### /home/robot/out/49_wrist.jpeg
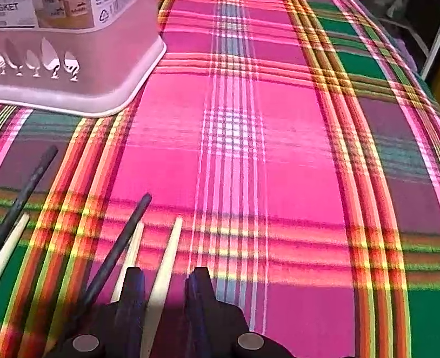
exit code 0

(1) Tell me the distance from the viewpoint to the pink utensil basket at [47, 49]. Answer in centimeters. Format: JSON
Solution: {"estimate_cm": 15.1}
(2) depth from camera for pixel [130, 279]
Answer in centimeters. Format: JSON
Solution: {"estimate_cm": 9.9}
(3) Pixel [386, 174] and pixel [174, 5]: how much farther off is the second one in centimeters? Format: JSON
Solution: {"estimate_cm": 11.3}
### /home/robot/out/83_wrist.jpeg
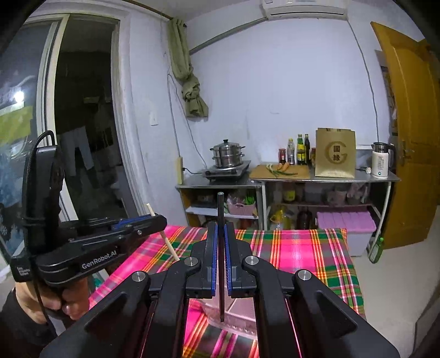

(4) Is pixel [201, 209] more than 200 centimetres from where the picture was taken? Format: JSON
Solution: {"estimate": false}
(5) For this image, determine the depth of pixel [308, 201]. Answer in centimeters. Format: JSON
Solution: {"estimate_cm": 135.0}
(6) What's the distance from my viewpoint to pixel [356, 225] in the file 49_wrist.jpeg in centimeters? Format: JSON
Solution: {"estimate_cm": 15.0}
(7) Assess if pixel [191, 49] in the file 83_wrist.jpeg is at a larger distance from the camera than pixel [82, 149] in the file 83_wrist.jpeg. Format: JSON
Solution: {"estimate": false}
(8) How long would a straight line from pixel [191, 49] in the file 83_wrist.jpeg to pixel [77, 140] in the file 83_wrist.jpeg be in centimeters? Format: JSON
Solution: {"estimate_cm": 207.4}
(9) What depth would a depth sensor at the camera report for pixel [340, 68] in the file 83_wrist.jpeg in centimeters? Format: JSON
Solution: {"estimate_cm": 91.5}
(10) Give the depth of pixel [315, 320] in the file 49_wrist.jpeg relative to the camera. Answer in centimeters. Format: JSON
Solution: {"estimate_cm": 12.1}
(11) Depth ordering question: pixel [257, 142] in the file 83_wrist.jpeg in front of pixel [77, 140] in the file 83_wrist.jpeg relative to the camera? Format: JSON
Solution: {"estimate": true}
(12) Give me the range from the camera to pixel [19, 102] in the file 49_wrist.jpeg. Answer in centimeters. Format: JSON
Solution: {"estimate_cm": 18.0}
